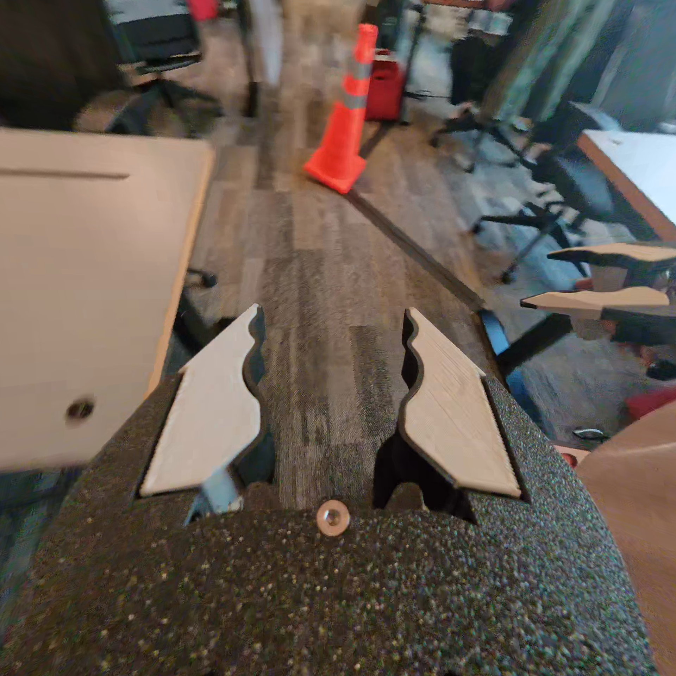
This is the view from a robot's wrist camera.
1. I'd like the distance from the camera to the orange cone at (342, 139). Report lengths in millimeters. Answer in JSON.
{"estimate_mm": 1581}
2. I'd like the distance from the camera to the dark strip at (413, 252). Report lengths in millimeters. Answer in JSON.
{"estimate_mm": 1598}
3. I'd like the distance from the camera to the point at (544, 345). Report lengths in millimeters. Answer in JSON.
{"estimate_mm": 1043}
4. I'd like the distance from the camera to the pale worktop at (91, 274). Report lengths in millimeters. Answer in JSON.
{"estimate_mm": 498}
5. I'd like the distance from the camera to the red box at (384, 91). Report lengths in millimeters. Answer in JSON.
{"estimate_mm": 2165}
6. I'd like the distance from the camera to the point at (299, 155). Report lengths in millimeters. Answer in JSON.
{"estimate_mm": 2001}
